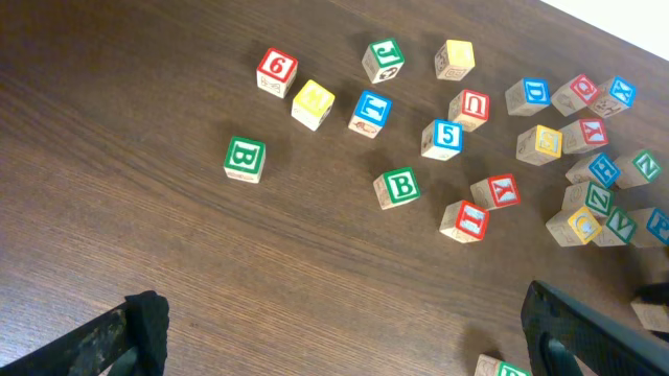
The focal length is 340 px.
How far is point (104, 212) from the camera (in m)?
0.295
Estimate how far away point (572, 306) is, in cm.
7.3
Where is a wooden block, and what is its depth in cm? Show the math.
Pixel: (539, 141)
Endpoints: (539, 125), (539, 165)
Apparent size = 165 − 125 = 40 px
True size ≈ 4.4 cm
Distance from the camera = focal length × true size / apparent size = 340 × 4.4 / 40 = 37.4 cm
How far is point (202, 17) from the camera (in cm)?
35.9
